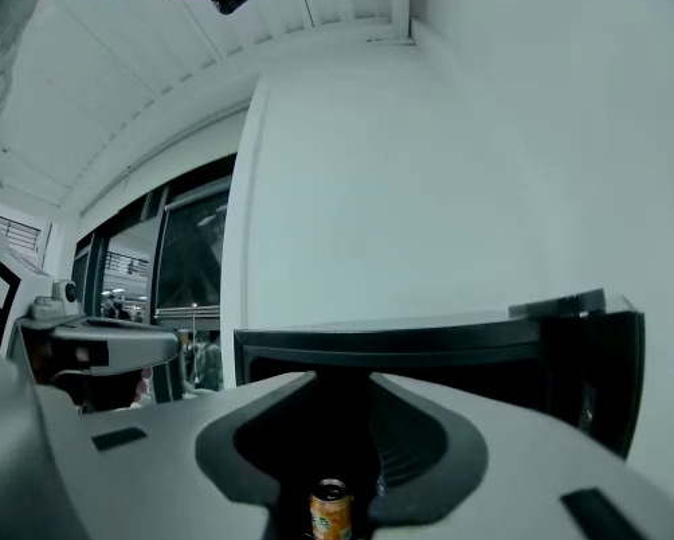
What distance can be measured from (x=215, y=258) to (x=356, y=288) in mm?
904

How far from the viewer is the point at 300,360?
0.665 feet

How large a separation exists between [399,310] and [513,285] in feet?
1.230

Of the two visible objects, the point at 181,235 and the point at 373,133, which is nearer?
the point at 373,133

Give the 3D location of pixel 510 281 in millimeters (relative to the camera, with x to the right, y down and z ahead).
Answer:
(536, 33, 508)

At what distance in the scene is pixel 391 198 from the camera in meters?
0.650

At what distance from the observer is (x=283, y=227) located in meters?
0.716

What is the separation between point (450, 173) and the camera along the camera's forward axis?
62.2cm

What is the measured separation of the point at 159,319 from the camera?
42.76 inches

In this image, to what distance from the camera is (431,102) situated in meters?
0.704

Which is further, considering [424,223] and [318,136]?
[318,136]

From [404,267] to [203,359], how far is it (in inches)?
47.08

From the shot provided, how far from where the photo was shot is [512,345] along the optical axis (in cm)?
12.4

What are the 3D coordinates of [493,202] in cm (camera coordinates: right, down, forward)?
(53.0, -23.5, 56.7)

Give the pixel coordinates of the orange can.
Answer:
[332,513]

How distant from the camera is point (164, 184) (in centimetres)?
128.4

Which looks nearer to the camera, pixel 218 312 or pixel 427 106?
pixel 427 106

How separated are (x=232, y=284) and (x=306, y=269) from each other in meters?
0.282
